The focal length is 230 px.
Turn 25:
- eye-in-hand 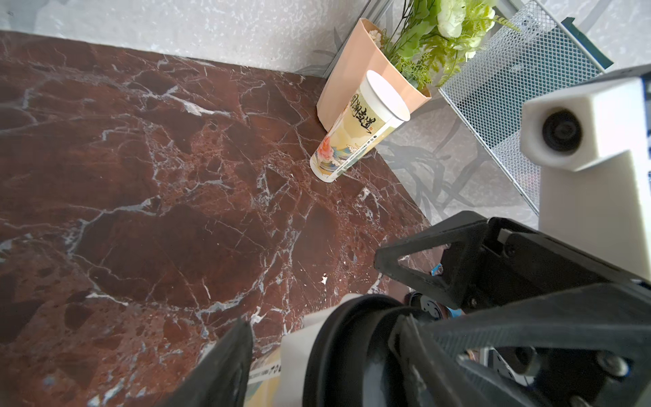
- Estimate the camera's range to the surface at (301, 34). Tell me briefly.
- Roughly 21.0 inches from the viewpoint.
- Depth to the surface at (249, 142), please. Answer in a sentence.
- I'd estimate 14.2 inches.
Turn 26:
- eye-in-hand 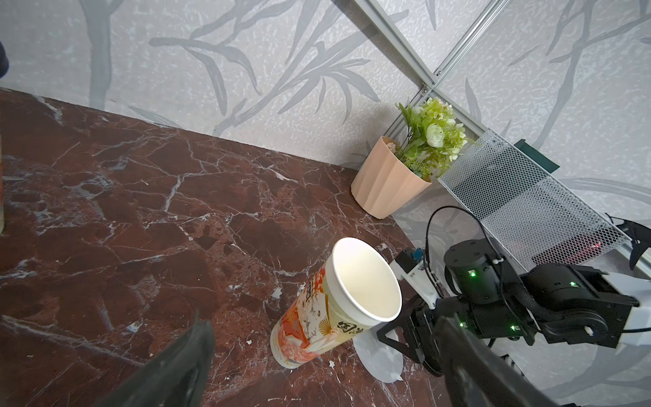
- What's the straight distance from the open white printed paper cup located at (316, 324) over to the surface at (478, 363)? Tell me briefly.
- roughly 7.5 inches
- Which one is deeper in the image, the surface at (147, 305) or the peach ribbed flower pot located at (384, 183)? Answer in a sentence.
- The peach ribbed flower pot located at (384, 183) sits farther back.
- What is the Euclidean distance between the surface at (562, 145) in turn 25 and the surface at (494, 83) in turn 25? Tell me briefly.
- Around 17.6 inches, point to point.
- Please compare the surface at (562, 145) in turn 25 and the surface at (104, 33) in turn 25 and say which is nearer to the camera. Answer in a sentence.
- That's the surface at (562, 145) in turn 25.
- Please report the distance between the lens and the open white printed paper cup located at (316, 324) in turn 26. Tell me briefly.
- Somewhere near 9.3 inches.
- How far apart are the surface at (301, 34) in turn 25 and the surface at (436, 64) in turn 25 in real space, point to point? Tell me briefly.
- 12.2 inches
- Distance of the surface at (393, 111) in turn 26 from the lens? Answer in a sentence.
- It's about 33.3 inches away.
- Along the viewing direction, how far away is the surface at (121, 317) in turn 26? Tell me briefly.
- Roughly 9.3 inches.
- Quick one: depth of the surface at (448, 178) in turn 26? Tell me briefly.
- 26.6 inches or so.
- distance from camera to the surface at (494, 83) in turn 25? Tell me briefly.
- Estimated at 17.6 inches.
